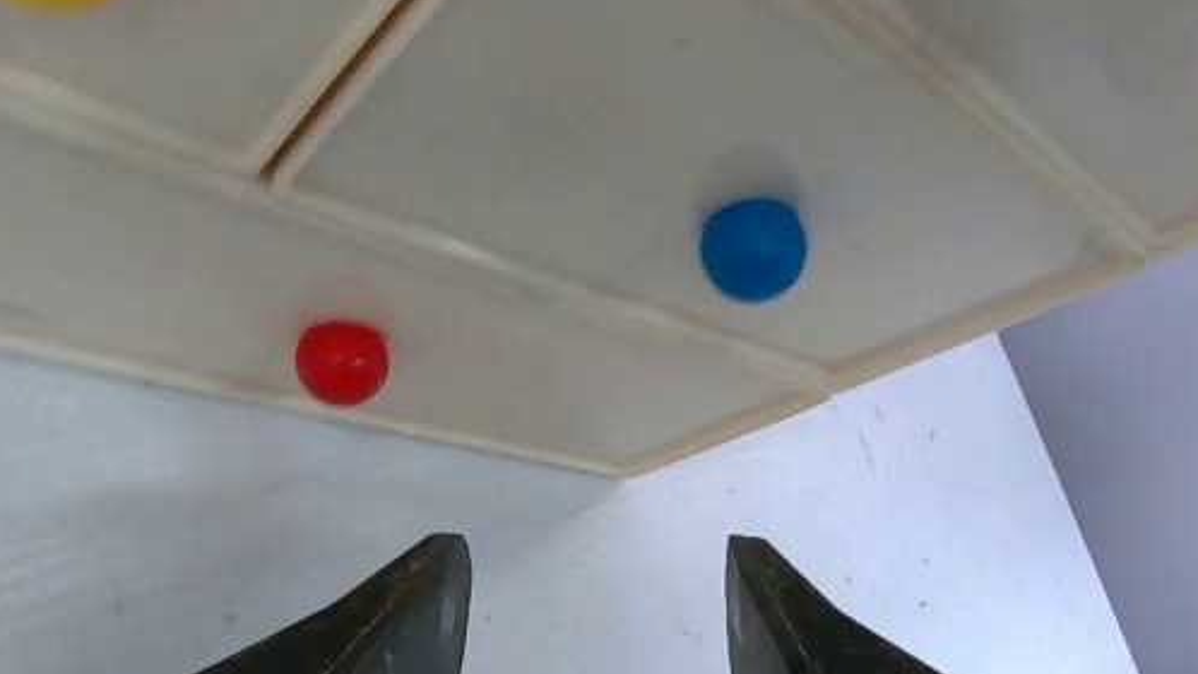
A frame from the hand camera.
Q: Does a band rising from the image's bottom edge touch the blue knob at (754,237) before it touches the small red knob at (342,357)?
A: no
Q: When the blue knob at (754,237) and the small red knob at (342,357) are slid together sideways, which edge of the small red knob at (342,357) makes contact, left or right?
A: right
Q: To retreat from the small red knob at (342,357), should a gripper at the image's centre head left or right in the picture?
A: right
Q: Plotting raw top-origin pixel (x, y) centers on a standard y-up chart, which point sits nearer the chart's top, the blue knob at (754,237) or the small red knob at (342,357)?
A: the small red knob
